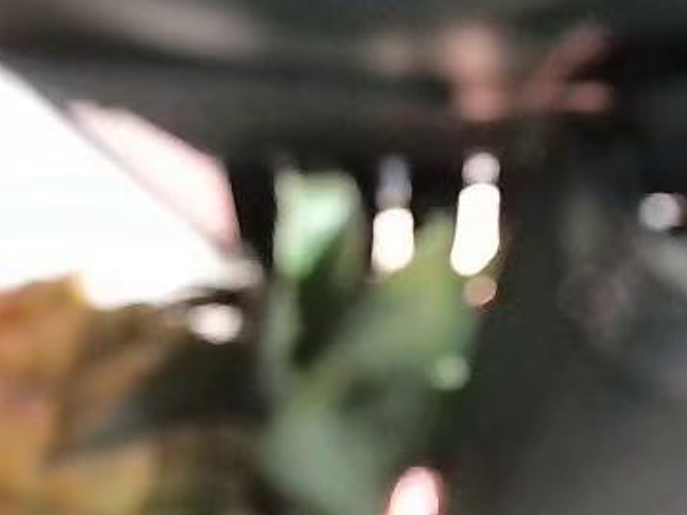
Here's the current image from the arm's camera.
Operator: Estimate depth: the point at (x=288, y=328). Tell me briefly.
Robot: Somewhere near 0.090 m.
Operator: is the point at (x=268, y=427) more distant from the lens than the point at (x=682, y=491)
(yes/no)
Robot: yes
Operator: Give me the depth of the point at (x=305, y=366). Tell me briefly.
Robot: 0.088 m.
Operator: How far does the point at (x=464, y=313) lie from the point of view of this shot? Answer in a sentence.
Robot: It's roughly 0.082 m from the lens.
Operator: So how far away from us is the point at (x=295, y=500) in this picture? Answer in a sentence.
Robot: It's roughly 0.089 m from the lens.
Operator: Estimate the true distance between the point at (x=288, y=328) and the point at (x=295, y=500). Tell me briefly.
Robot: Somewhere around 0.027 m.
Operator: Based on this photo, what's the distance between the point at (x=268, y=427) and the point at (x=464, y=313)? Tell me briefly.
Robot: Estimated: 0.035 m.
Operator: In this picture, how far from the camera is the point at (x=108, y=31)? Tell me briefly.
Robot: About 0.056 m from the camera.
